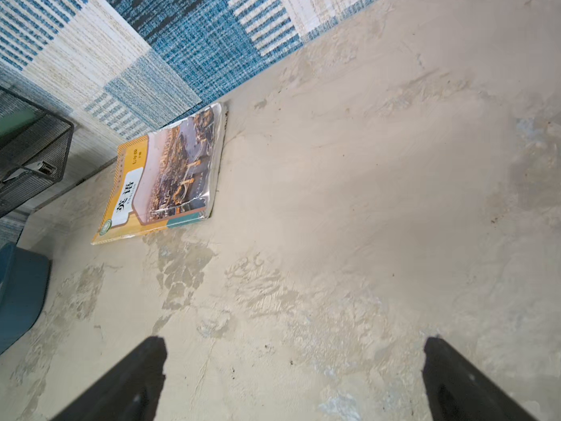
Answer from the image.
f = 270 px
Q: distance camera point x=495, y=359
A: 17.1cm
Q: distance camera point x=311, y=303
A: 25.0cm
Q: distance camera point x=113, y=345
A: 37.3cm
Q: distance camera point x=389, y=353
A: 20.3cm
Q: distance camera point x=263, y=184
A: 33.8cm
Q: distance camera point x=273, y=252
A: 29.2cm
